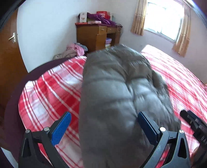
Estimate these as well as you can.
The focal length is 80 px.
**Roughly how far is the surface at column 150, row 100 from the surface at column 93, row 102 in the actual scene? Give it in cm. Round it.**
10 centimeters

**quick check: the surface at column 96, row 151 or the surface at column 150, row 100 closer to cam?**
the surface at column 96, row 151

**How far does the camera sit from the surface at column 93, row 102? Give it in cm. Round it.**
13 centimeters

